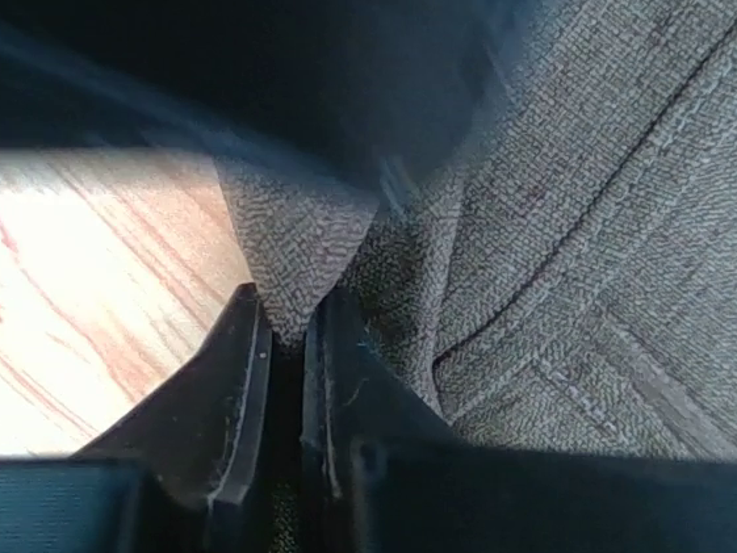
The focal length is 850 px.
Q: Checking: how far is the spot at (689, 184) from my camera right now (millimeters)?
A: Approx. 164 mm
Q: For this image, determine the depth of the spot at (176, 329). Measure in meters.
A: Approx. 0.156 m
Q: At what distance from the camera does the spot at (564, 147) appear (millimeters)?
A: Approx. 160 mm
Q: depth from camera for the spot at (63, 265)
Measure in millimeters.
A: Approx. 149 mm
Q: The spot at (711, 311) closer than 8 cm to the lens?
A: No
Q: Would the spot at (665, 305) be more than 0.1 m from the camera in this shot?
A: Yes
